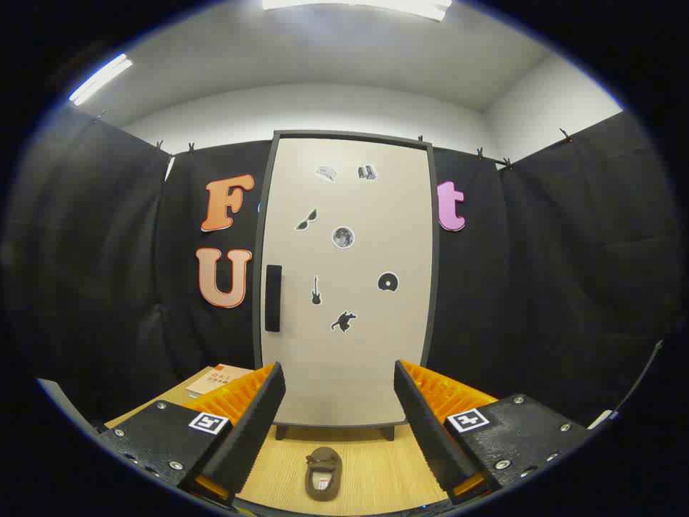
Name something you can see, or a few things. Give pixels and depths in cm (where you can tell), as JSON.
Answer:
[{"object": "slim handle", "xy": [273, 298], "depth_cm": 44.7}, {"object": "shoe", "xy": [324, 472]}]

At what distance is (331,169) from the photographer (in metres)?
0.501

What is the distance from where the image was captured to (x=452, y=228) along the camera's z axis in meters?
1.067

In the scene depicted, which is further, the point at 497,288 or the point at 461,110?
the point at 461,110

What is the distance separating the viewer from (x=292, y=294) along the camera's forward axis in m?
0.465

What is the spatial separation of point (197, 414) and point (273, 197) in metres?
0.492

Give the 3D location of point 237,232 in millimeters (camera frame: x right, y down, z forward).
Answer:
(-489, -143, 1002)

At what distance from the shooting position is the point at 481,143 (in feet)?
3.974

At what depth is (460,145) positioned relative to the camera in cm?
119.0

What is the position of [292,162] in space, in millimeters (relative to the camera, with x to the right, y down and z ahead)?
(-120, -260, 503)

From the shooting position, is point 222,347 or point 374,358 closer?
point 374,358

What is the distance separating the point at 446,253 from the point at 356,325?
77.3cm

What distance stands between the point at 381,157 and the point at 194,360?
1.285 m

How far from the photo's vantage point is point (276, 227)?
478 mm

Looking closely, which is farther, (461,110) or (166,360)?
(461,110)

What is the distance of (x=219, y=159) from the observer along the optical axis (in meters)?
1.030

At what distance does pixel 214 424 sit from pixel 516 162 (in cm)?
147.3

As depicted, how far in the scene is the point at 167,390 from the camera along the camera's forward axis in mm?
785
